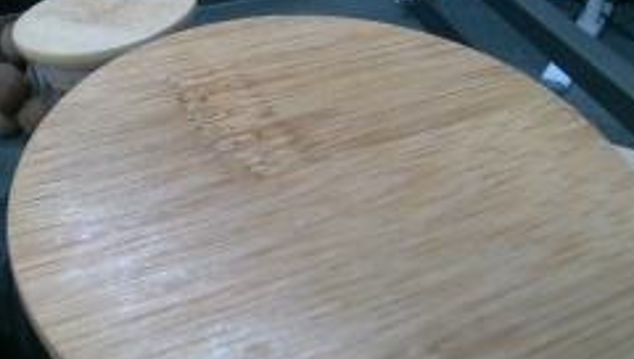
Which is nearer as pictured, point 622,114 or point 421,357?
point 421,357

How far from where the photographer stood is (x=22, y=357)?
0.076m

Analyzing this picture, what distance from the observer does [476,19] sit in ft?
5.919

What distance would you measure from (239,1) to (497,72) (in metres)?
0.323

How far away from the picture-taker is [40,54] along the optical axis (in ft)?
0.575

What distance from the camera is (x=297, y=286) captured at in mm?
63

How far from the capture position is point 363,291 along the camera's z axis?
63 millimetres

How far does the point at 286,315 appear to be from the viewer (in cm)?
6.0

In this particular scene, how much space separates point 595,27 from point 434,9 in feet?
5.106

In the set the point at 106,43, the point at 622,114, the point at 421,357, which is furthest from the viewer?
the point at 622,114

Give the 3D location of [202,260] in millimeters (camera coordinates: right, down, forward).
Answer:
(-13, 9, 64)

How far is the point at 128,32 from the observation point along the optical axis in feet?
0.598

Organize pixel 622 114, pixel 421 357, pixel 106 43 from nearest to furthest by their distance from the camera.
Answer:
1. pixel 421 357
2. pixel 106 43
3. pixel 622 114

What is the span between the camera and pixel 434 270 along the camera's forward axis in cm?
6.6

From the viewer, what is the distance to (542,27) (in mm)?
240

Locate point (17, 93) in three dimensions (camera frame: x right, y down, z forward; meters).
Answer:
(-0.146, -0.042, 0.260)

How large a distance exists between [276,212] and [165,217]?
0.53 inches

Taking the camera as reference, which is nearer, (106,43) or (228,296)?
(228,296)

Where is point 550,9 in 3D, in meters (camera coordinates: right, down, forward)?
(0.096, -0.071, 0.249)

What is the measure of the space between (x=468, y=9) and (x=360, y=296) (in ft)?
6.373

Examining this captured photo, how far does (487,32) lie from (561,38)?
5.296 ft

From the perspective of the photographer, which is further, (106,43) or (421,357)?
(106,43)

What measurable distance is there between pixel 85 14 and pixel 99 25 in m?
0.013
